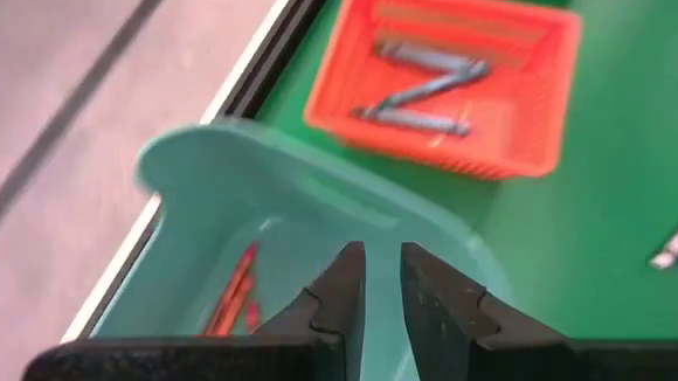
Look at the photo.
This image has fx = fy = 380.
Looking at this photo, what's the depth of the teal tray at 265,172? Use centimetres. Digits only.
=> 20.8
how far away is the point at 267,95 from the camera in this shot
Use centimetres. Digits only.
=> 31.5
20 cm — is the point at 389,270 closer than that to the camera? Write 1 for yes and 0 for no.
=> 0
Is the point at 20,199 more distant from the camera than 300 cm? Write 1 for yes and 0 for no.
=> 0
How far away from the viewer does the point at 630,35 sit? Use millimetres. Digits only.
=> 291
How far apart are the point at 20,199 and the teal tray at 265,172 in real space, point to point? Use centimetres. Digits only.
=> 150.4
